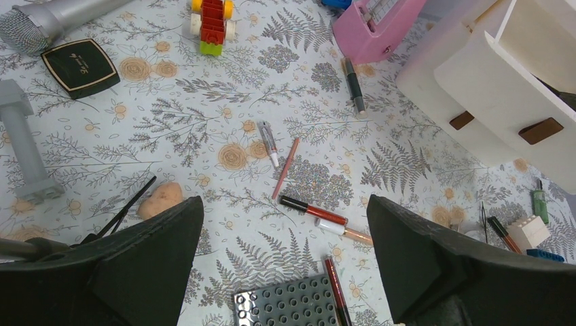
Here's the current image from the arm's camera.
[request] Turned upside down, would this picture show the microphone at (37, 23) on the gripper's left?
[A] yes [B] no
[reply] B
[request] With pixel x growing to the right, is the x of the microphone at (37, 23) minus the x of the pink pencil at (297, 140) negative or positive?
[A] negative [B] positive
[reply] A
